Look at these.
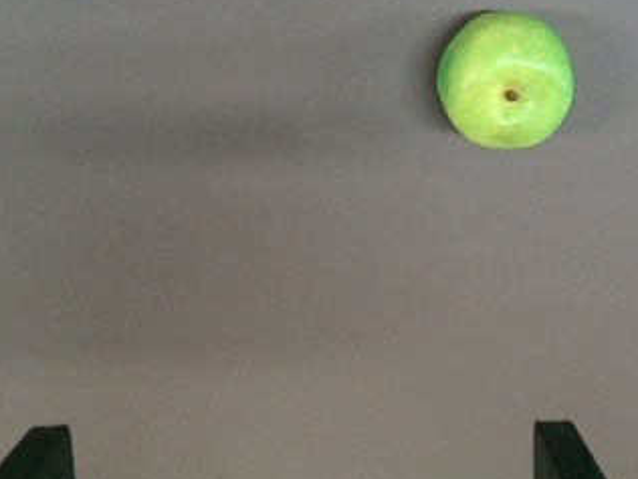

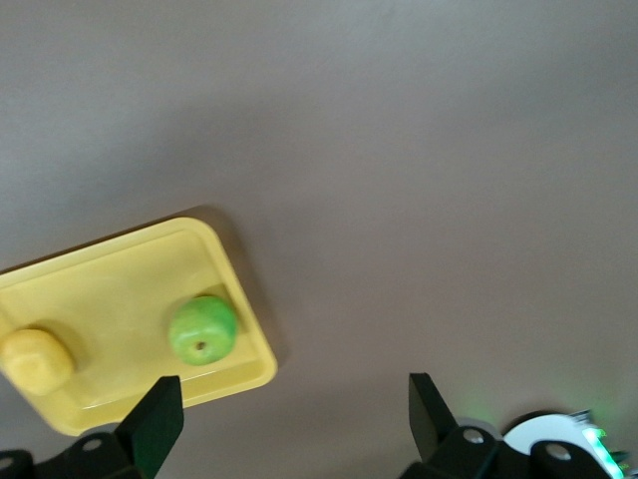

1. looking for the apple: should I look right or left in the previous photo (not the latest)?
Right.
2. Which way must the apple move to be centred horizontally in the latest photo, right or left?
Right.
